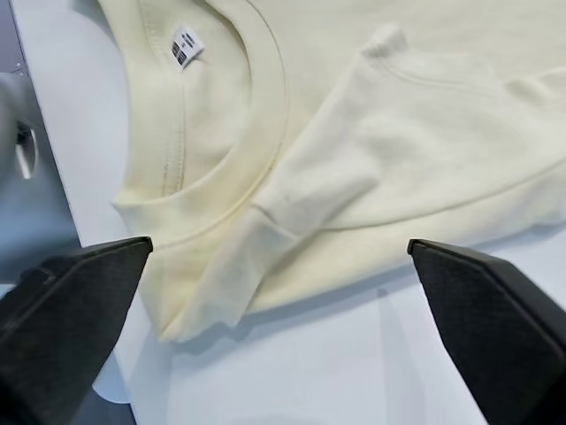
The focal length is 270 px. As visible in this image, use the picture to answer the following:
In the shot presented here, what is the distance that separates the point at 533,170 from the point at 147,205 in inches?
6.69

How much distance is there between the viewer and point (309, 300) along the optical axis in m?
0.116

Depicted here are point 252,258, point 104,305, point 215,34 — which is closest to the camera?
point 104,305

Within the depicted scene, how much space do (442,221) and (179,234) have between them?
0.114 m

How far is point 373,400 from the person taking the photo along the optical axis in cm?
11.1

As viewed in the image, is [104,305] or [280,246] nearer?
[104,305]

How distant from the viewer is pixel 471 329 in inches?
2.64

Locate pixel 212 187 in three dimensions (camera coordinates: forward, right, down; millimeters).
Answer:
(116, -30, -18)

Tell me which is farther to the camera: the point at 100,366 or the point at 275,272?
the point at 275,272

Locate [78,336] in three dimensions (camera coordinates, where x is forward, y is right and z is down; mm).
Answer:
(65, -50, 26)

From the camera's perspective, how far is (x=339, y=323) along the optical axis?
0.116 meters

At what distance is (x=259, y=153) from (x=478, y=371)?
10.7 centimetres

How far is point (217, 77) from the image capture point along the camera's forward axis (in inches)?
5.29

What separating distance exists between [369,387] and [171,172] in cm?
12.5

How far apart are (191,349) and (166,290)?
0.026 metres

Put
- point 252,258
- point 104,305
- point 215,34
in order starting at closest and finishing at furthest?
point 104,305 < point 252,258 < point 215,34

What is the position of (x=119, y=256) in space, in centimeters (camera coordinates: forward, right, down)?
(8.0, -4.8, 0.8)

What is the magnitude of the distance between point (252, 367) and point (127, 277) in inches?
2.39

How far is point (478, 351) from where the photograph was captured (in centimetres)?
6.5

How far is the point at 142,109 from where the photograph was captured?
0.126m

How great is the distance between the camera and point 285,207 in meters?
0.104

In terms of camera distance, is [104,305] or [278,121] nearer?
[104,305]

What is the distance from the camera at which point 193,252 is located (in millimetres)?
111
